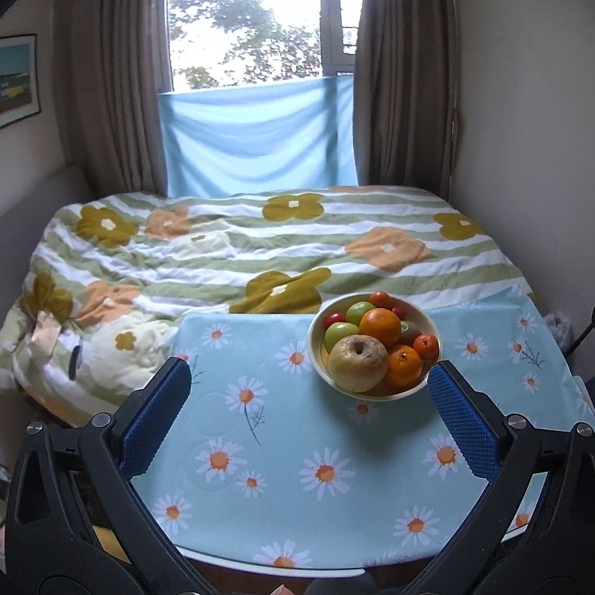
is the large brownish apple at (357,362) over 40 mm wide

Yes

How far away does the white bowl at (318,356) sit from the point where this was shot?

About 395 mm

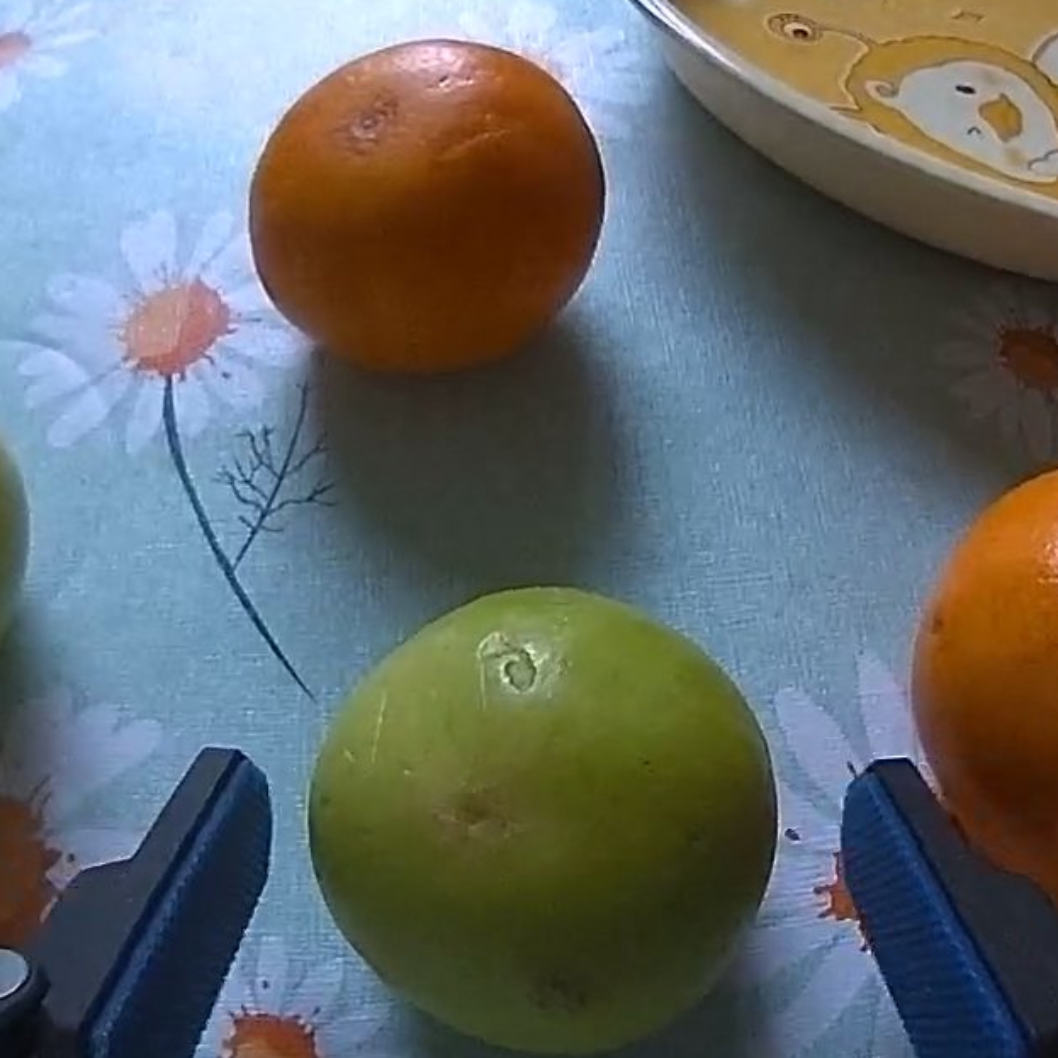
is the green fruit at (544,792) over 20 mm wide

Yes

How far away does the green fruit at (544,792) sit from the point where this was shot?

About 92 mm

